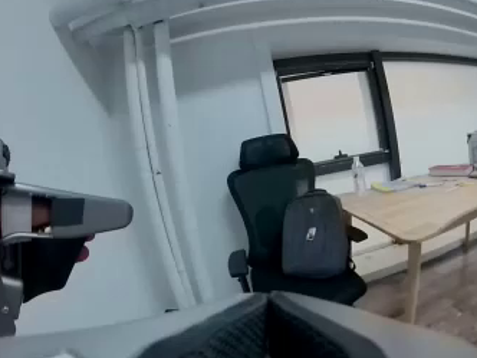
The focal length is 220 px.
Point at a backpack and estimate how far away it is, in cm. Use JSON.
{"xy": [316, 245], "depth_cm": 104.2}
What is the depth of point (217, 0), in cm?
95.1
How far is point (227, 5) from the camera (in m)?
1.110
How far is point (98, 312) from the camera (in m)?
0.881
